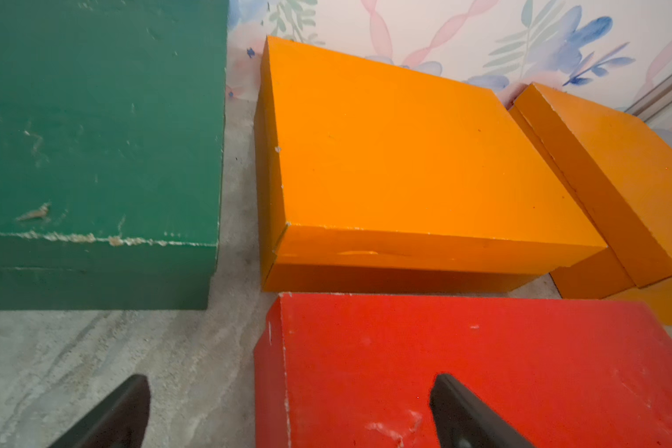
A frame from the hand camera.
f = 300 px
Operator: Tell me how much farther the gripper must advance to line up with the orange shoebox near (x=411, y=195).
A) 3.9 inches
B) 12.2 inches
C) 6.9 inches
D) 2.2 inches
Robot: C
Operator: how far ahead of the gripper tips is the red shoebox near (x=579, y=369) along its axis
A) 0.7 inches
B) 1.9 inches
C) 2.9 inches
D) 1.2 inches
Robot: C
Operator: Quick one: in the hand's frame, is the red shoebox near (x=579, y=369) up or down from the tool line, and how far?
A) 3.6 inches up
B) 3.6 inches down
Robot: B
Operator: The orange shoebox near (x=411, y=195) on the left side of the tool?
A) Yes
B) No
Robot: B
